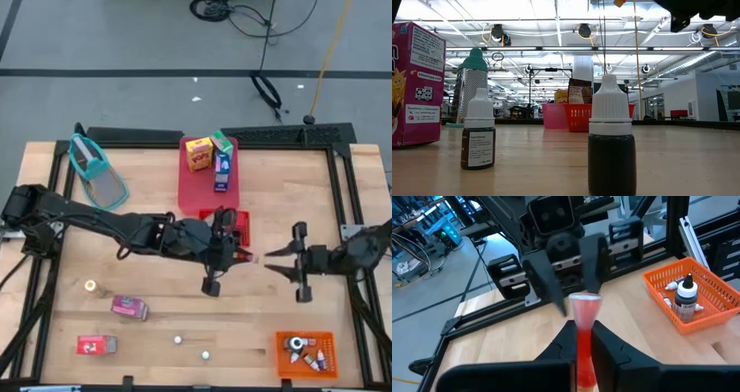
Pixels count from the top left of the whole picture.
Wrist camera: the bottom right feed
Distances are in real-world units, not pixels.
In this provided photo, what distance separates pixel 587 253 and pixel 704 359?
0.941 feet

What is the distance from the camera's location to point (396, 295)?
3298mm

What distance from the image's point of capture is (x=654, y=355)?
0.327 m

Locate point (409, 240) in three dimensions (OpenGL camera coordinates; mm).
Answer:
(-3003, 1054, -3306)

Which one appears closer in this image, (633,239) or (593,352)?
(593,352)

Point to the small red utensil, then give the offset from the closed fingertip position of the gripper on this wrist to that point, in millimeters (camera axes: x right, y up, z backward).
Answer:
(583, 332), offset (-2, 1, 20)

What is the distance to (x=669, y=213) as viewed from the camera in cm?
41.1

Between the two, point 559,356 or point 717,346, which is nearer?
point 559,356

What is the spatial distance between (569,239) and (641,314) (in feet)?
0.919

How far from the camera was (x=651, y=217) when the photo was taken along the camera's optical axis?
1604 mm

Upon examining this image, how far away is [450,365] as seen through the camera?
0.483m

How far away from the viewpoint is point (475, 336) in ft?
1.736

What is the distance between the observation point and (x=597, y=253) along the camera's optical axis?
17.7 cm

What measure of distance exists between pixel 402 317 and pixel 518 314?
310.9cm

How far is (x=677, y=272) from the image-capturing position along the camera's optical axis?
1.313 feet

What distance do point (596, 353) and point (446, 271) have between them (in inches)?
157.73

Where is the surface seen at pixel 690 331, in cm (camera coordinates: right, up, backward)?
(22.8, -6.5, -32.2)

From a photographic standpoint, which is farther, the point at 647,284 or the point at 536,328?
the point at 536,328
